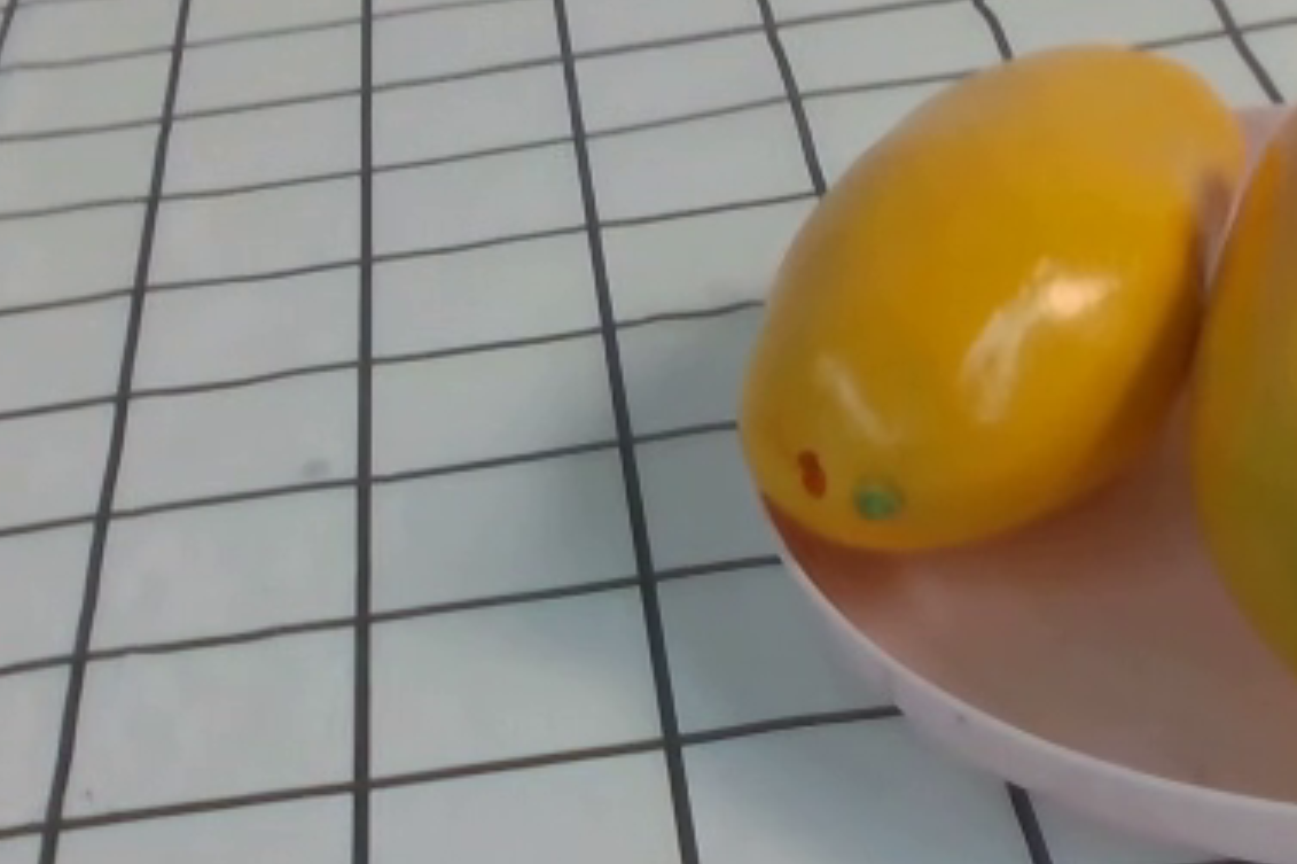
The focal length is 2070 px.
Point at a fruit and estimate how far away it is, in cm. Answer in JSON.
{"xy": [978, 325], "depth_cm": 29.7}
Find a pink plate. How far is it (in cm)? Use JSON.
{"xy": [1078, 659], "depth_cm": 31.6}
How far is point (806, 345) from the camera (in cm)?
30.7
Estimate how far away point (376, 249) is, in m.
0.44
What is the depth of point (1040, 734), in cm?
30.5
